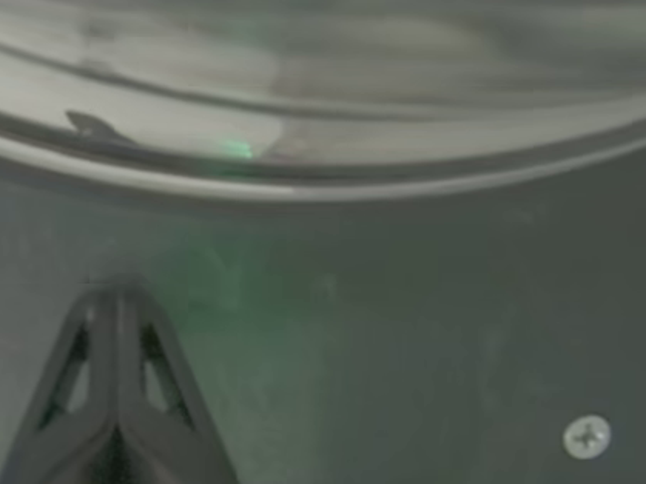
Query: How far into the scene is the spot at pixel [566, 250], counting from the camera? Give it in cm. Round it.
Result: The spot at pixel [566, 250] has a depth from the camera of 14 centimetres.
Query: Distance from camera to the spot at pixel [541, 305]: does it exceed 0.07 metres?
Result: yep
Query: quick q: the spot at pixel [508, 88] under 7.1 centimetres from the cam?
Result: nope
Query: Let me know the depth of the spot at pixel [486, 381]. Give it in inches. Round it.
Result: The spot at pixel [486, 381] has a depth from the camera of 5 inches.
